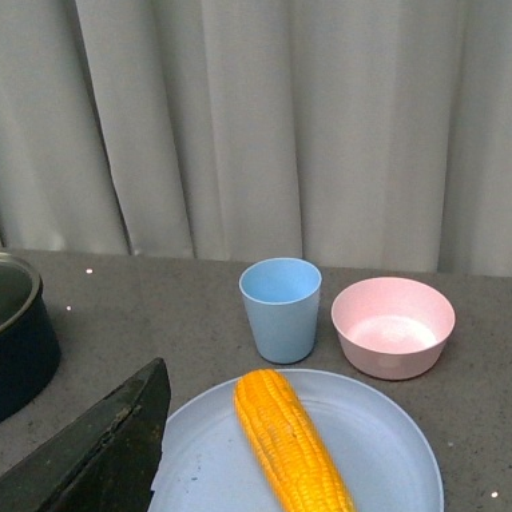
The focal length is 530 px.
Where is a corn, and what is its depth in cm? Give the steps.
Location: (292, 456)
Endpoints: (266, 477), (324, 446)
Apparent size = sqrt((324 - 266)^2 + (477 - 446)^2) = 66 px
Physical size ≈ 4.6 cm
Distance = focal length * physical size / apparent size = 530 * 4.6 / 66 = 36.9 cm
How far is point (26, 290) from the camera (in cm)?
49.4
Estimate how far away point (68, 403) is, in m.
0.48
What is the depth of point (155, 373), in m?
0.09
